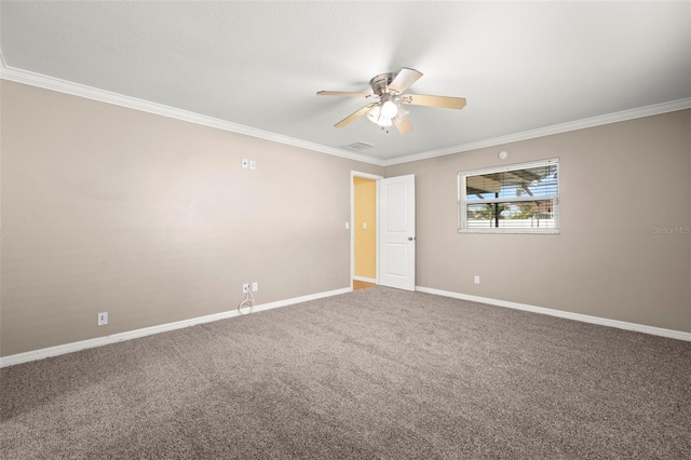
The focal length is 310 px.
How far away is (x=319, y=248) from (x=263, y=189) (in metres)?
1.31

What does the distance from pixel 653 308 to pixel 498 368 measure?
2.29 metres

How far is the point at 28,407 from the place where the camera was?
194cm

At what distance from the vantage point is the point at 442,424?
69.7 inches

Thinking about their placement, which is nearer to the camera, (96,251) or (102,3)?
(102,3)

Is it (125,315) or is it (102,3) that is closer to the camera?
(102,3)

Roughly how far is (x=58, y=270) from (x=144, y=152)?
1.34 m

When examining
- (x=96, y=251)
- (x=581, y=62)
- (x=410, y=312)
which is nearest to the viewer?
(x=581, y=62)

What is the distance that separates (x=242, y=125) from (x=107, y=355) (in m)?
2.86

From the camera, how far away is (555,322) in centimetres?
365

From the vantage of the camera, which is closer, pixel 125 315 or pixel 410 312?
pixel 125 315

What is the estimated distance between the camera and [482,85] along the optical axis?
2.79m

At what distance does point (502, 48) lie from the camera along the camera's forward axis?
2201mm

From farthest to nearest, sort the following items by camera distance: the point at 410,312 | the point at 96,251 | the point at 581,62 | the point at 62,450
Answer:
the point at 410,312 → the point at 96,251 → the point at 581,62 → the point at 62,450

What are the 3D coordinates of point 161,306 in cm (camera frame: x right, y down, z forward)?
(-200, 83, 333)

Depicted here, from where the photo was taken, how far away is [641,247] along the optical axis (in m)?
3.37

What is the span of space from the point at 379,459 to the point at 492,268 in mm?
3648

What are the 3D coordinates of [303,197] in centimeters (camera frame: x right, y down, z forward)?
(-64, -51, 469)

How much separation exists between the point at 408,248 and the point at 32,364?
476 centimetres

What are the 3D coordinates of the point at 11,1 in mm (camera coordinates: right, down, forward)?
(-1946, -1330, 1781)

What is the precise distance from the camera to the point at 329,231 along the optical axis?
506 cm

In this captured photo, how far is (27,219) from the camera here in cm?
261

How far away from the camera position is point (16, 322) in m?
2.57
